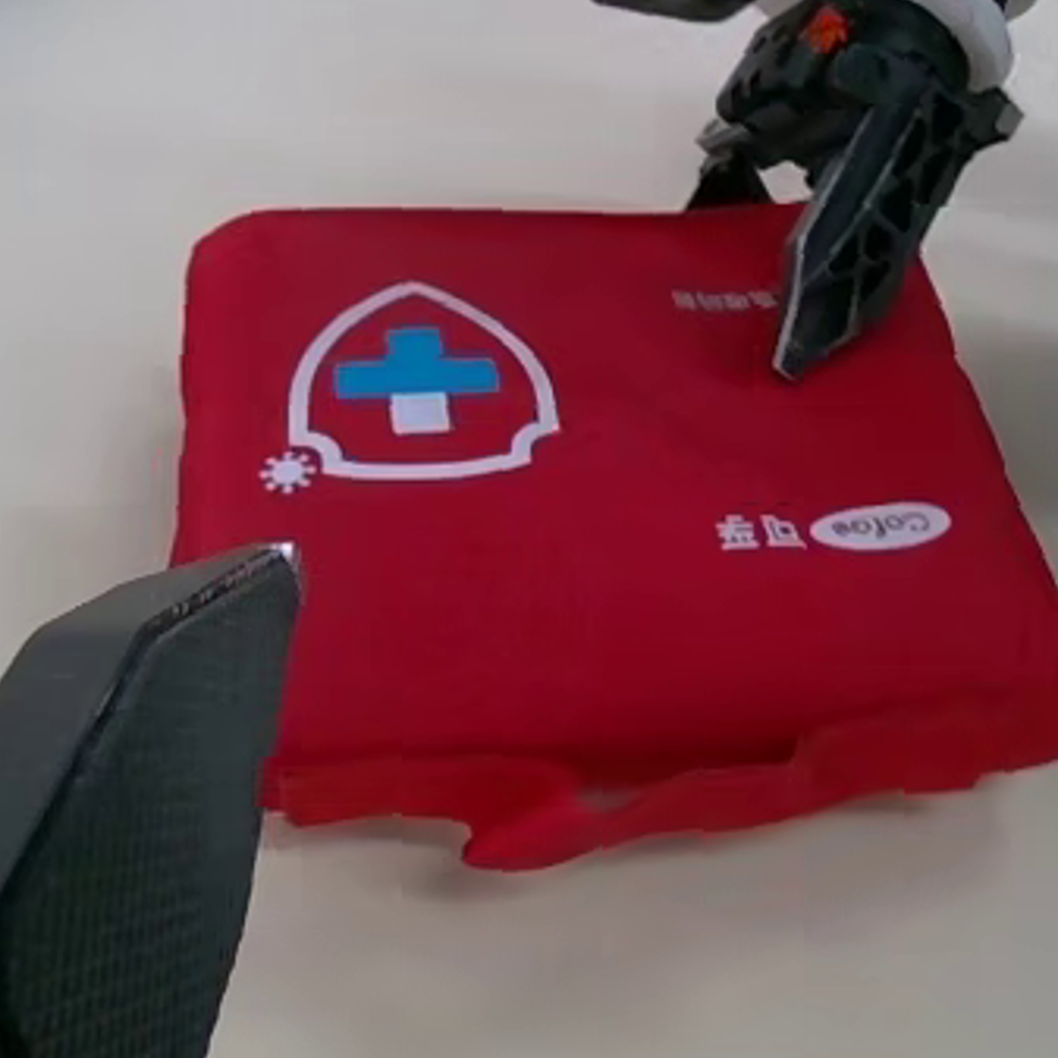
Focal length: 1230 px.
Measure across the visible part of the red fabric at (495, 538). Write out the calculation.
True span: about 16.5 cm
Opposite edges: (177, 541), (1031, 535)
Apparent span = sqrt((1031 - 177)^2 + (541 - 535)^2) = 854 px
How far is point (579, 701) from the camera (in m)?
0.212
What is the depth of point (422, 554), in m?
0.228
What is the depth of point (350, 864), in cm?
23.2
